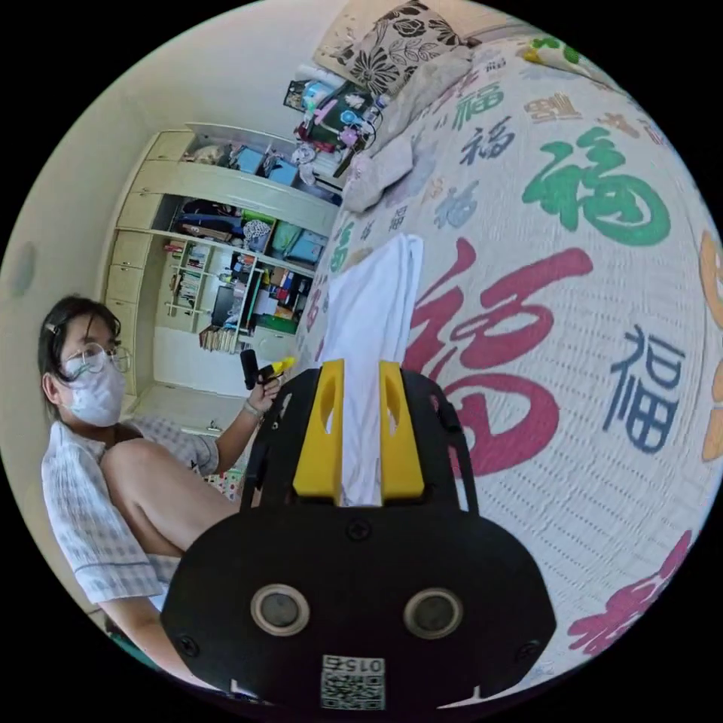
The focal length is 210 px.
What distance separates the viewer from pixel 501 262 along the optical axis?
5.89 inches

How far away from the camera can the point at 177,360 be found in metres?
2.218

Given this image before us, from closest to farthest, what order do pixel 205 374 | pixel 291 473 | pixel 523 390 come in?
pixel 291 473 → pixel 523 390 → pixel 205 374

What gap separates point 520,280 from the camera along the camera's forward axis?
133 mm

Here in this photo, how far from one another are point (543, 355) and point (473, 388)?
0.204ft

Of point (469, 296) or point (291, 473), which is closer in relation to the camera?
point (291, 473)

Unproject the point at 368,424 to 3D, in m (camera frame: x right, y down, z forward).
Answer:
(0.007, 0.079, 0.280)

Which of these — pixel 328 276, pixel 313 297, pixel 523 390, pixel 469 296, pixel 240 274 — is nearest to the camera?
pixel 523 390

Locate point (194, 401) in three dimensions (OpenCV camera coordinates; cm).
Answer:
(-223.0, 47.0, 225.3)

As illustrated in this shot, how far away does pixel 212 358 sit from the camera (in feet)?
7.985

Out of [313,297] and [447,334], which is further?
[313,297]

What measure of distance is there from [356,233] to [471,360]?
510mm

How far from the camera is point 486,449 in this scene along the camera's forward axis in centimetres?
13.9

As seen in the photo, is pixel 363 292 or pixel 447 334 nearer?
pixel 447 334

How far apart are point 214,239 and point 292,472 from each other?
2507mm

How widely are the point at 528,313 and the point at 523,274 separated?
0.035 m

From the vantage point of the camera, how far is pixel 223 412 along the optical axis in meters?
2.385

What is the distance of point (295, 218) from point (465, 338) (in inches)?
90.35

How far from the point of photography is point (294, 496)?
5.8cm

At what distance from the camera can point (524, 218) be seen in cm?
12.6

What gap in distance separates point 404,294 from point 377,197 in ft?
1.015

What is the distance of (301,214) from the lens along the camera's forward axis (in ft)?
5.823

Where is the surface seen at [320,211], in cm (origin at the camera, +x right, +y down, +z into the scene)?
(-44.7, -161.6, 184.2)
